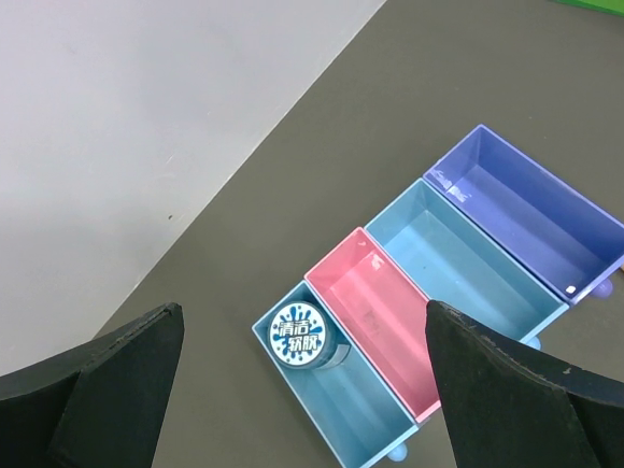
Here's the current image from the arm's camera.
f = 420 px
[request] Tell me the gap between the fingertips and the translucent blue plastic bin at [362, 420].
[reply] That's about 31.9 cm.
